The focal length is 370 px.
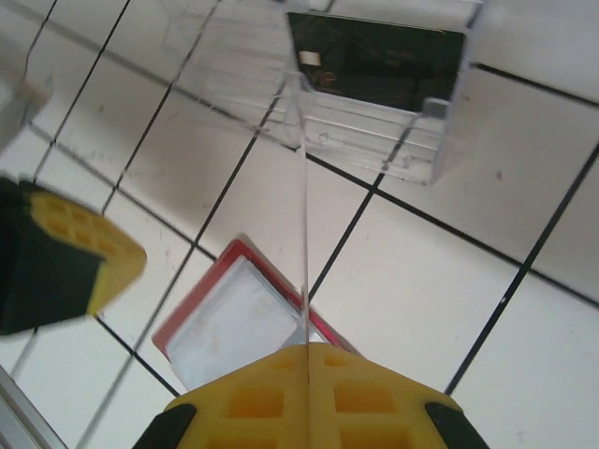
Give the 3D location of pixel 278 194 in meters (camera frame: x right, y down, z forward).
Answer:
(-0.015, -0.025, 0.267)

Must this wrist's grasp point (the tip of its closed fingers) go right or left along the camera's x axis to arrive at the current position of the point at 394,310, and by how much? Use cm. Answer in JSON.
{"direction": "right", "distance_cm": 5.7}

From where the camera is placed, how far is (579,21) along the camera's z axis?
0.216m

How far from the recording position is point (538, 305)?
0.203 metres

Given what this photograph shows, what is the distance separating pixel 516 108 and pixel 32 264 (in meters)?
0.267

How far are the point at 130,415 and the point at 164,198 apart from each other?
0.171 metres

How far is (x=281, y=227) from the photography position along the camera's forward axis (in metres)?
0.262

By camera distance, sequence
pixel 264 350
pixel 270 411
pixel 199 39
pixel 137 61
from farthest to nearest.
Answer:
pixel 137 61
pixel 199 39
pixel 264 350
pixel 270 411

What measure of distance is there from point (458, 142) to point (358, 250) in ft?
0.300

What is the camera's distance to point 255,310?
0.245 meters

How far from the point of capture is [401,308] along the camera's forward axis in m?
0.227

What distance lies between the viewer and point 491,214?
0.713 feet

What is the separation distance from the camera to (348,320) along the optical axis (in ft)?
0.778

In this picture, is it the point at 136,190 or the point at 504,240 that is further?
the point at 136,190

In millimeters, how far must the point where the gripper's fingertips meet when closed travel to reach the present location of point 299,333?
146

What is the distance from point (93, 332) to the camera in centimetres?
30.6

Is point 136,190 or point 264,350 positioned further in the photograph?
point 136,190

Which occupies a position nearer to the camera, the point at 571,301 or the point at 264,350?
the point at 571,301

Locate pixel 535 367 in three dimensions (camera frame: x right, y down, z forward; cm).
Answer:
(12.9, 7.6, 20.0)

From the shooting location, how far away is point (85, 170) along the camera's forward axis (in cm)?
33.6

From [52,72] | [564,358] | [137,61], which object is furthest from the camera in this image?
[52,72]

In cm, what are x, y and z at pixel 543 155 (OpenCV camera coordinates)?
(14.2, -4.2, 21.2)

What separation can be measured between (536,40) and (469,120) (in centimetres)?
6.1

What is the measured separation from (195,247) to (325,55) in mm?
165

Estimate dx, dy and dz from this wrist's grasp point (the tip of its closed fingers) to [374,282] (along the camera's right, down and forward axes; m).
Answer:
(0.046, 0.000, 0.142)

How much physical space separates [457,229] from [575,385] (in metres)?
0.101

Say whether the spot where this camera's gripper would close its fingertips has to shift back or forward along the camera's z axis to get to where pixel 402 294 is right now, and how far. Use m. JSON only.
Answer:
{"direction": "forward", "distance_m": 0.135}
